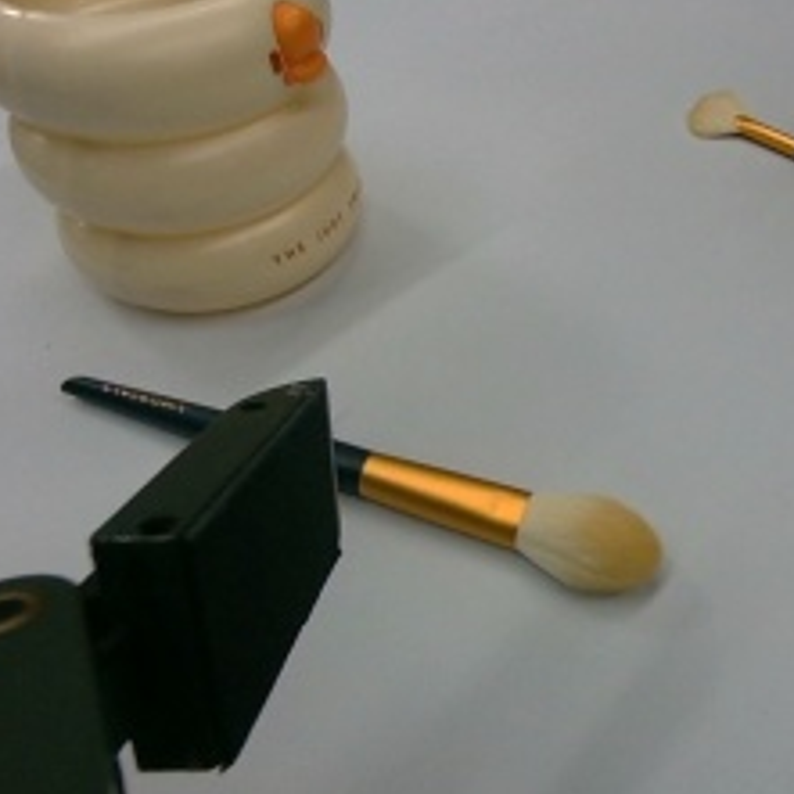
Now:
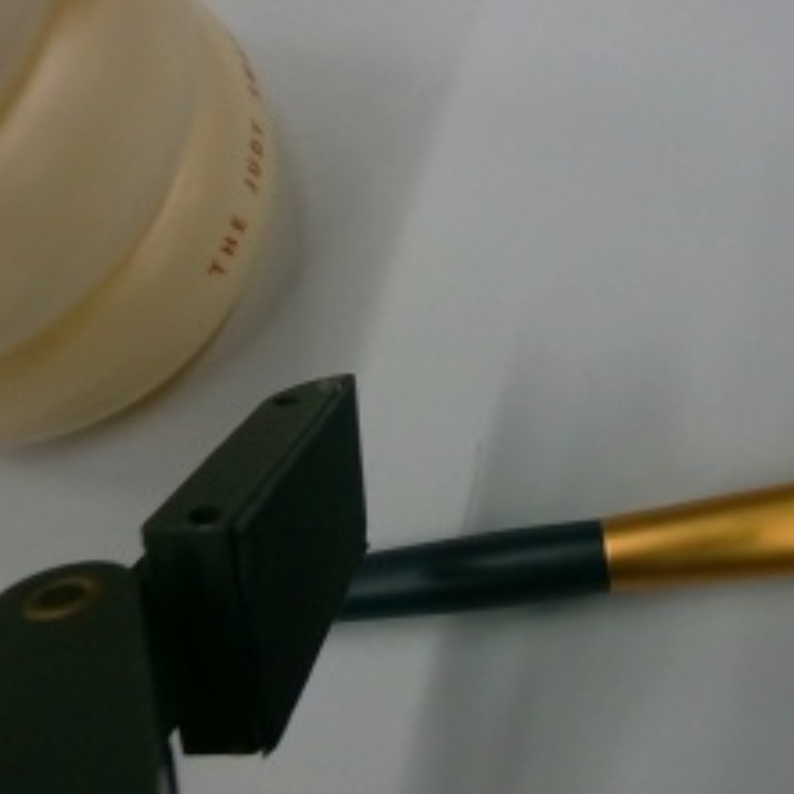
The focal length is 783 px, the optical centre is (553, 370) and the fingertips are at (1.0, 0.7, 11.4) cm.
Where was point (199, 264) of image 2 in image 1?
[269, 252]
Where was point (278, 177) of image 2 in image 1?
[342, 245]
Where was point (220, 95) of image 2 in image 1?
[330, 193]
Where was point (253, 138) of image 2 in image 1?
[334, 219]
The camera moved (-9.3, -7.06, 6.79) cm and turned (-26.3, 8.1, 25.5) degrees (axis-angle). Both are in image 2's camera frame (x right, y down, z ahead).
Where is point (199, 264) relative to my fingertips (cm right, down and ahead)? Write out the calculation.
Same point in image 1: (269, 252)
Lens distortion: small
Corrected for the turn = (269, 252) rotated by (26.3, -8.1, -25.5) degrees = (-40, 25)
Disparity in x = -40 − 199 = -239 px
Pixels from centre = -40 − 553 = -593 px
Depth = (focal length × move right − pixels from centre × move ahead) ÷ disparity = (783 × (-9.3) − (-593) × 6.79) ÷ (-239) = (-7281.9 − (-4026.47)) ÷ (-239) = -3255.43 ÷ (-239) = 13.6 cm
Right of the camera = (x − centre x) × depth ÷ focal length = (199 − 553) × 13.6 ÷ 783 = -6.1 cm
Down from the camera = (y − centre y) × depth ÷ focal length = (264 − 370) × 13.6 ÷ 783 = -1.8 cm
Offset = (right, down, depth) − fingertips = (-6.1, -1.8, 13.6) − (1.0, 0.7, 11.4) = (-7.1, -2.5, 2.2) cm
Between the fingers? no
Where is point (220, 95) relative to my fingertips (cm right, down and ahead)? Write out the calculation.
Same point in image 1: (330, 193)
Lens distortion: small
Corrected for the turn = (330, 193) rotated by (26.3, -8.1, -25.5) degrees = (-24, -85)
Disparity in x = -24 − 220 = -244 px
Pixels from centre = -24 − 553 = -577 px
Depth = (focal length × move right − pixels from centre × move ahead) ÷ disparity = (783 × (-9.3) − (-577) × 6.79) ÷ (-244) = (-7281.9 − (-3917.83)) ÷ (-244) = -3364.07 ÷ (-244) = 13.8 cm
Right of the camera = (x − centre x) × depth ÷ focal length = (220 − 553) × 13.8 ÷ 783 = -5.9 cm
Down from the camera = (y − centre y) × depth ÷ focal length = (95 − 370) × 13.8 ÷ 783 = -4.8 cm
Offset = (right, down, depth) − fingertips = (-5.9, -4.8, 13.8) − (1.0, 0.7, 11.4) = (-6.9, -5.5, 2.4) cm
Between the fingers? no
